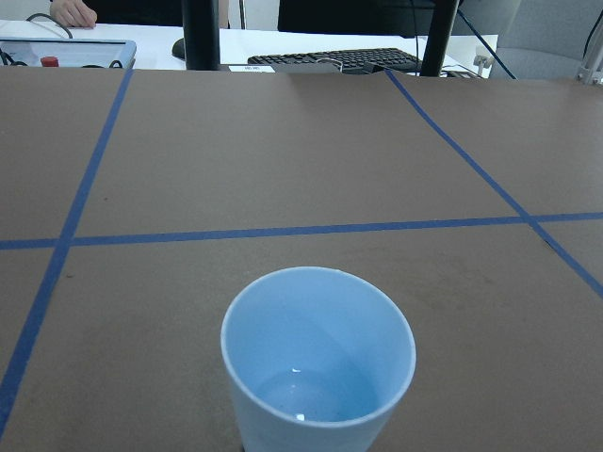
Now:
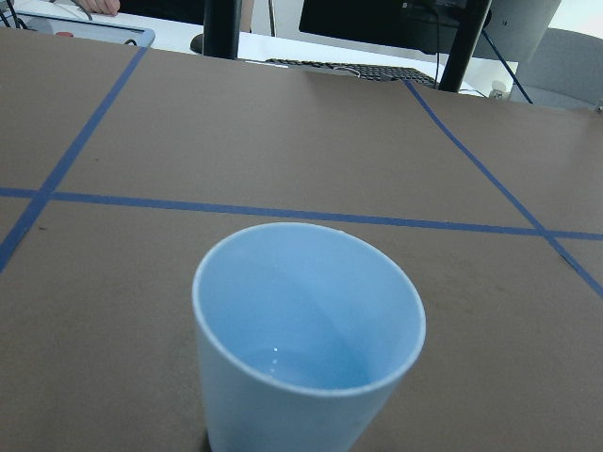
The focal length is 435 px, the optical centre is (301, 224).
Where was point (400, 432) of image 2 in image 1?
[407, 428]
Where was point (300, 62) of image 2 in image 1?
[282, 56]
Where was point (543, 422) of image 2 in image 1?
[531, 404]
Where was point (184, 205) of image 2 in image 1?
[193, 235]
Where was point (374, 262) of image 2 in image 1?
[369, 296]
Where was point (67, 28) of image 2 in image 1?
[49, 51]
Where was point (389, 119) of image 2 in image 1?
[375, 116]
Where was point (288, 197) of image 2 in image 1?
[287, 214]
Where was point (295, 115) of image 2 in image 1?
[284, 124]
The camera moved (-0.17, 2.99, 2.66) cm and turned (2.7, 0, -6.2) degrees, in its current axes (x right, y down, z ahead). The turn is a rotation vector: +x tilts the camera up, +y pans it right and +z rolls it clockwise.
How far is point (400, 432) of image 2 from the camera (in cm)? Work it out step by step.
In image 1: (407, 428)
Lens distortion: small
Without the rotation = (407, 428) rotated by (-2.7, 0, 6.2) degrees = (385, 464)
Shift in y = 464 - 432 = 32 px
Pixels from centre = 464 - 224 = 240 px
Depth = (focal length × move down - pixels from centre × move ahead) / shift = (435 × 2.99 - 240 × 2.66) / 32 = (1300.65 - 638.4) / 32 = 662.25 / 32 = 20.7 cm
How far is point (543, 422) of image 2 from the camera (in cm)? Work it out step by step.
In image 1: (531, 404)
Lens distortion: small
Without the rotation = (531, 404) rotated by (-2.7, 0, 6.2) degrees = (514, 453)
Shift in y = 453 - 422 = 31 px
Pixels from centre = 453 - 224 = 229 px
Depth = (focal length × move down - pixels from centre × move ahead) / shift = (435 × 2.99 - 229 × 2.66) / 31 = (1300.65 - 609.14) / 31 = 691.51 / 31 = 22.3 cm
